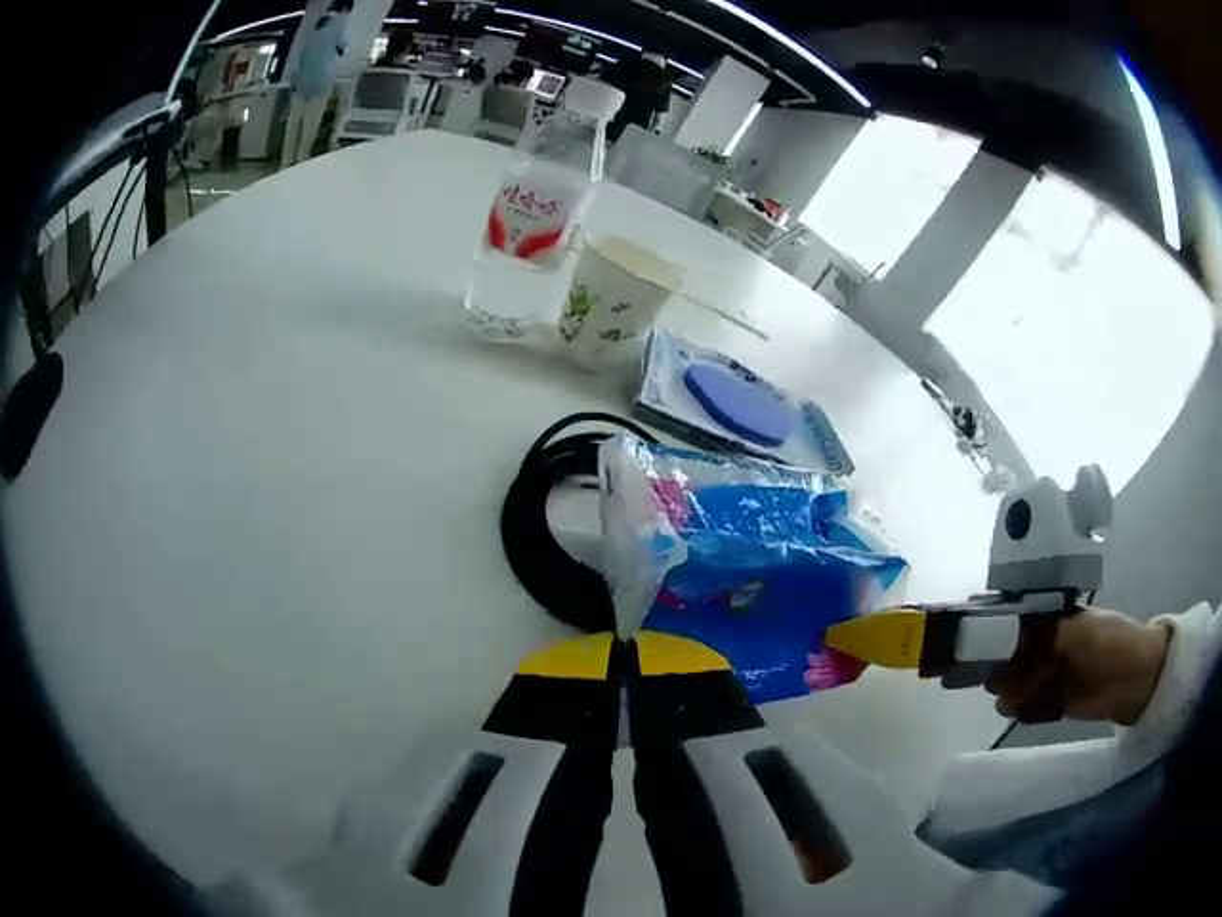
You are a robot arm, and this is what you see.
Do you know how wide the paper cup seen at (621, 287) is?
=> Just about 5.7 cm.
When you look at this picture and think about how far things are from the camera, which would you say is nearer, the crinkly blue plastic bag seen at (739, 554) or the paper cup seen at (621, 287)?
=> The crinkly blue plastic bag is nearer.
